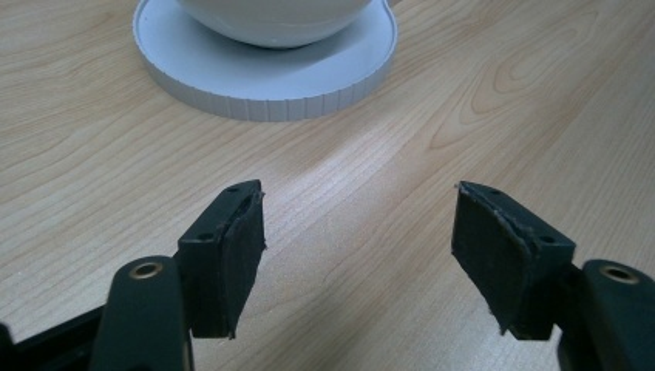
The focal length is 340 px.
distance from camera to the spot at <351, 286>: 5.5 inches.
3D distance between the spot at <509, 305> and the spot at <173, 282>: 2.8 inches.
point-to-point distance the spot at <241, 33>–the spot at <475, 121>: 5.7 inches.
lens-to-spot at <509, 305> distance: 2.9 inches.
